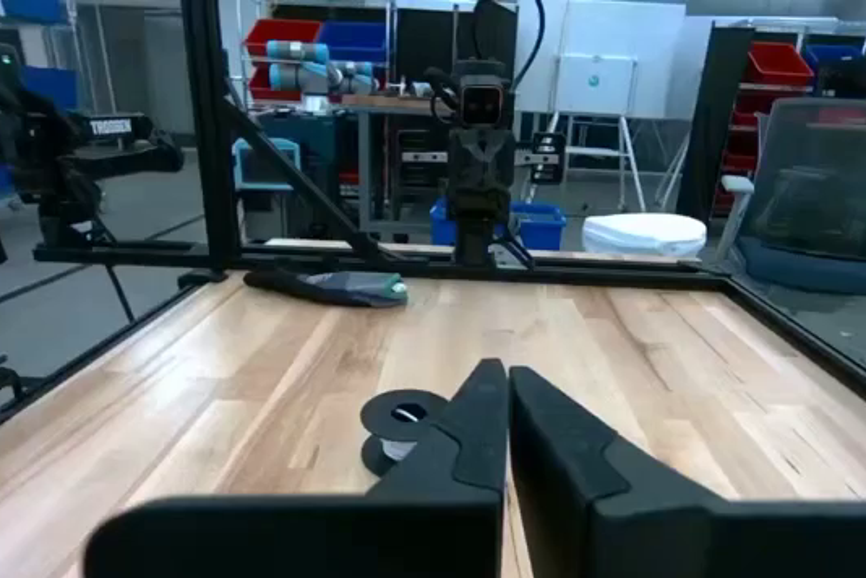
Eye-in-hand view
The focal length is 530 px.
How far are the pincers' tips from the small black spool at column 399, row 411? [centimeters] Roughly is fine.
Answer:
28
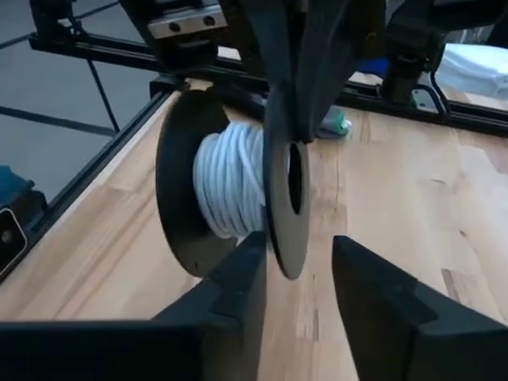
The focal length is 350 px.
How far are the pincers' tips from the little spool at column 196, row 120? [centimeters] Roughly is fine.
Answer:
6
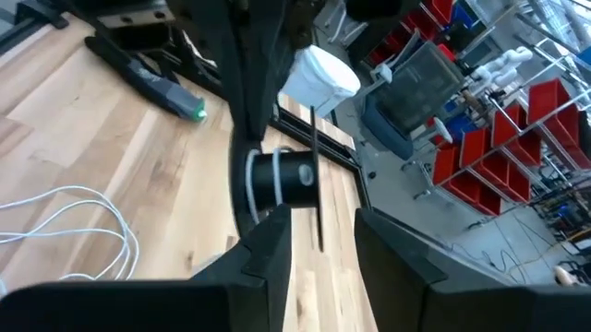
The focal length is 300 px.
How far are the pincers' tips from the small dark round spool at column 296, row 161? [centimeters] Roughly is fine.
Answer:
4
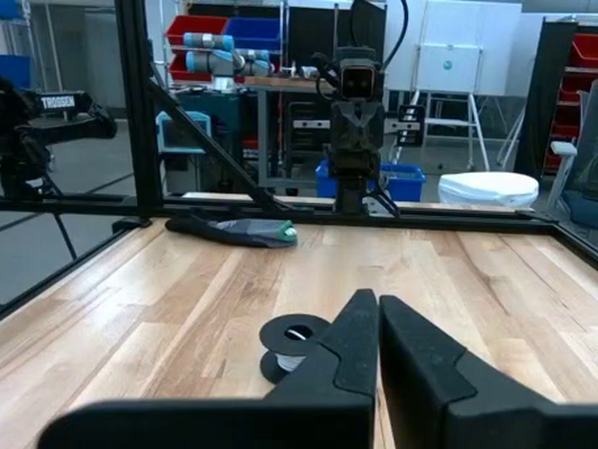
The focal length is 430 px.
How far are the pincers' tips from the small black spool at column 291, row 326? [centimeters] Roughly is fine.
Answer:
29
